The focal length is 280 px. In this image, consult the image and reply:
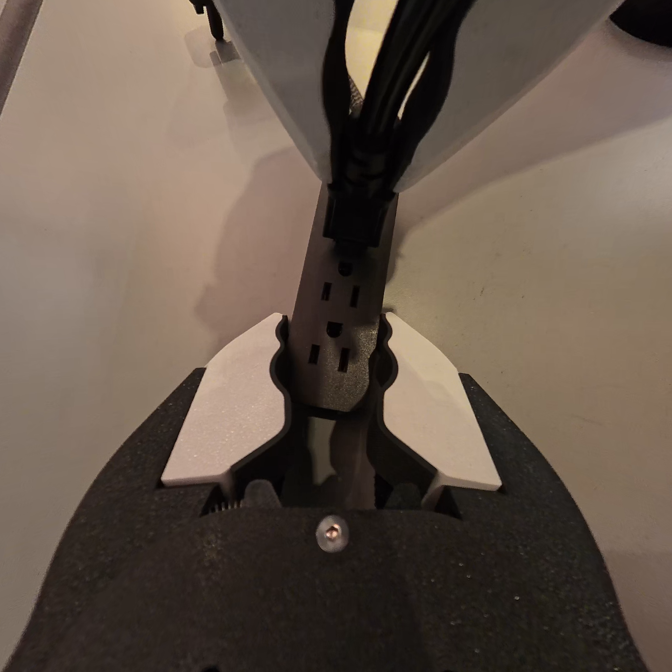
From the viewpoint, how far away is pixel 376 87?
0.206ft

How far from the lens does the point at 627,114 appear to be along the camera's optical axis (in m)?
0.179

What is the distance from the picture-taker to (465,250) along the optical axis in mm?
158

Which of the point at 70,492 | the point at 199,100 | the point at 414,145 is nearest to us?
the point at 414,145

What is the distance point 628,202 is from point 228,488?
24.8 cm

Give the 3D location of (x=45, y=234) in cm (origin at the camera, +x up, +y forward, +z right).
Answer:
(5.6, 15.4, -15.9)

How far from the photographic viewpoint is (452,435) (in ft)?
0.237

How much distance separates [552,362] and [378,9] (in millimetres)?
256

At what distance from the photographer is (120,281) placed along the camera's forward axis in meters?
0.150

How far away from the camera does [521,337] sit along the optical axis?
0.147 metres

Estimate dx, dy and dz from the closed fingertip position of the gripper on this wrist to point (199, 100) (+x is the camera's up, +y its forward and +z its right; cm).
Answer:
(13.8, 3.2, -8.4)

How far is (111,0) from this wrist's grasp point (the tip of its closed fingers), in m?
0.271

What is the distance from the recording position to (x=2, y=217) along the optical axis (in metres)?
0.156

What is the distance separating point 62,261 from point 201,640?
18.9cm

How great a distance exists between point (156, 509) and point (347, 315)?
0.298ft

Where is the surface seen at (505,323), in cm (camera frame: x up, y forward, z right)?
(0.7, 14.9, 9.0)

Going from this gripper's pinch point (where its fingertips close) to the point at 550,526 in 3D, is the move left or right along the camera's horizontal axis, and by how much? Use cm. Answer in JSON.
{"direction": "right", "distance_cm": 4.2}

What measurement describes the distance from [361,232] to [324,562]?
10.7 cm

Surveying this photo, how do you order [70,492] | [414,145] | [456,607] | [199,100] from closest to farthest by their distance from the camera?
[456,607] → [414,145] → [70,492] → [199,100]

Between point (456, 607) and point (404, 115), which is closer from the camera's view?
point (456, 607)

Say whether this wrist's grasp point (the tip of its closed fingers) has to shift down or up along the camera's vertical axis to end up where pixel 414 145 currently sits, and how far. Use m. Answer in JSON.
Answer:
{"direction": "up", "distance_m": 0.038}

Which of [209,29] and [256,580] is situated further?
[209,29]

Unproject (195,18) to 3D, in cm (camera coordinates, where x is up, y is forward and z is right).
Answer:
(21.3, 18.9, -9.4)

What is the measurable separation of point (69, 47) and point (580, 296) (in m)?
0.348

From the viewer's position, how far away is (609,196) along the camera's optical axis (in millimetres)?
166

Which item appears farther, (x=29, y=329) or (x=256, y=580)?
(x=29, y=329)

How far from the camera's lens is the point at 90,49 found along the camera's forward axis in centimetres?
18.2
